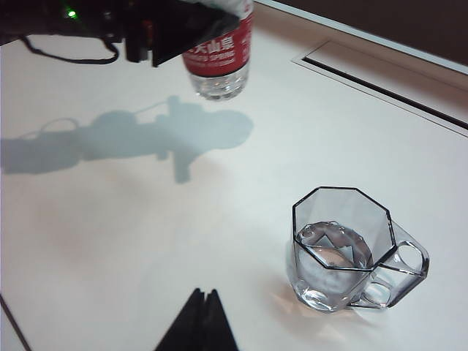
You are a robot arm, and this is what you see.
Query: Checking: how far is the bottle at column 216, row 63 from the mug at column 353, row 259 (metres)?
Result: 0.233 metres
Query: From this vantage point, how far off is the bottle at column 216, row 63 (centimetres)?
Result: 31.9 centimetres
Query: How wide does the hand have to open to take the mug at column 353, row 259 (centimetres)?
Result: 10.3 centimetres
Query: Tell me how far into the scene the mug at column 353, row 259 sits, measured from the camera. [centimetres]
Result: 33.0 centimetres
